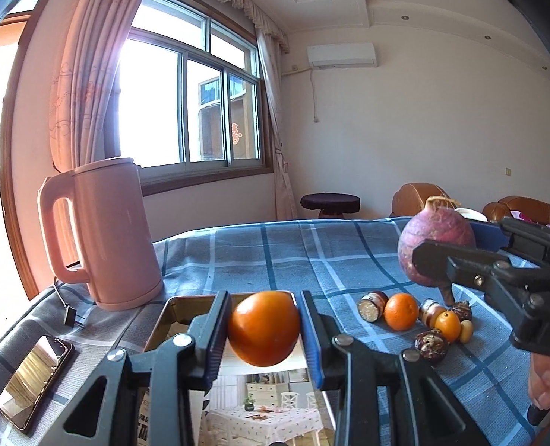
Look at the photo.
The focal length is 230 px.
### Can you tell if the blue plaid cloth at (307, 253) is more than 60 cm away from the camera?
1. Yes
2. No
2.

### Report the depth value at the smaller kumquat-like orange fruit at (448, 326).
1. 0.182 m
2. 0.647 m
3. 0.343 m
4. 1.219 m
1.

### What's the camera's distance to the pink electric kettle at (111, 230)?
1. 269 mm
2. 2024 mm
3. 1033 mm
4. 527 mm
1.

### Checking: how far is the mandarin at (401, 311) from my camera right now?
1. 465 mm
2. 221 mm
2.

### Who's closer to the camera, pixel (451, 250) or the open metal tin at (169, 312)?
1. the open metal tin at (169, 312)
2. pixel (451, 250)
2.

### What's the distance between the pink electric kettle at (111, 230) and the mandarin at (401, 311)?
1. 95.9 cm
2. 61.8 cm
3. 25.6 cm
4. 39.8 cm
4.

